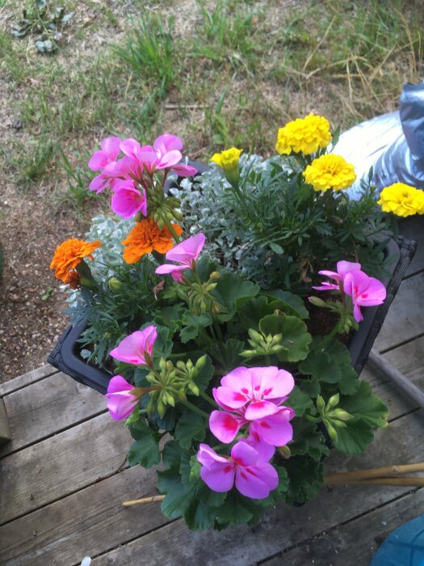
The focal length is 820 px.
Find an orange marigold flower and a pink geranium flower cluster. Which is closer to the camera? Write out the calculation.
Orange marigold flower: pixel (148, 240), depth ≈ 76.8 cm
Pink geranium flower cluster: pixel (260, 424), depth ≈ 65.3 cm
Depths: 65.3 < 76.8
Closer: pink geranium flower cluster
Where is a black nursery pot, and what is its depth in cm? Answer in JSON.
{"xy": [357, 342], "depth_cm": 85.2}
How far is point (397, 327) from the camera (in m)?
1.073
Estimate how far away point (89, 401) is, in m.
1.072
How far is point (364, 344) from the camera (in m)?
0.854
